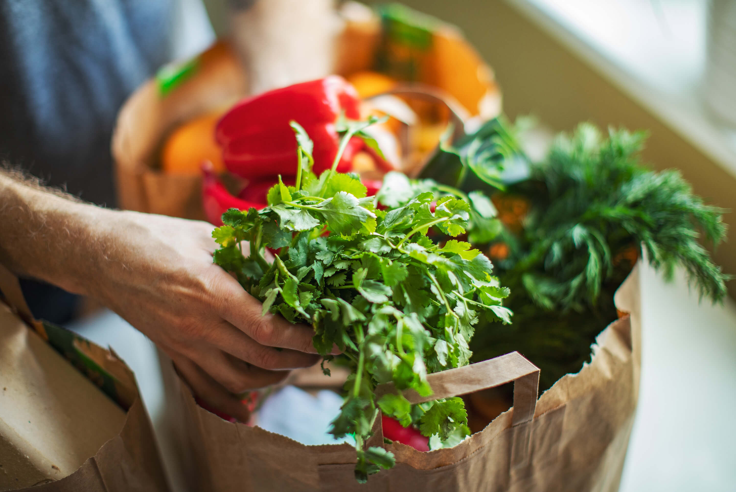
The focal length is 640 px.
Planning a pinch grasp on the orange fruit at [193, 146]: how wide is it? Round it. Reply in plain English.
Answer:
My estimate is 0.08 m.
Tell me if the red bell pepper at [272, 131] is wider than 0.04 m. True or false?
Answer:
true
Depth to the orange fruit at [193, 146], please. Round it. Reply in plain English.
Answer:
Approximately 0.65 m.
